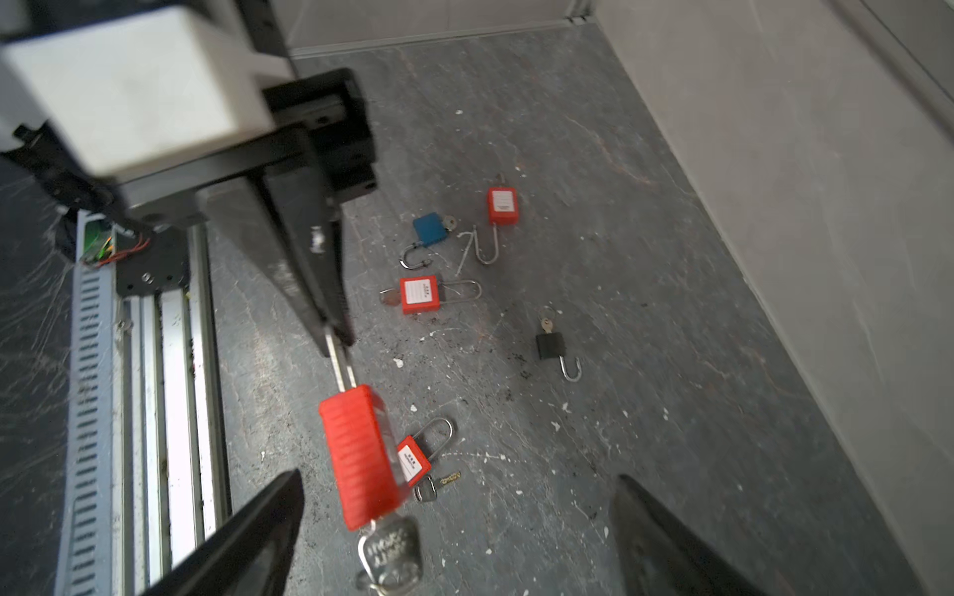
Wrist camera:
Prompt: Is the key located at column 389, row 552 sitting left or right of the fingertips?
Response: That's left.

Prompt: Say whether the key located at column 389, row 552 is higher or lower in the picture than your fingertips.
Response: The key located at column 389, row 552 is lower in the picture.

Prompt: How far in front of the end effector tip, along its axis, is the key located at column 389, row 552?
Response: Approx. 0.008 m.

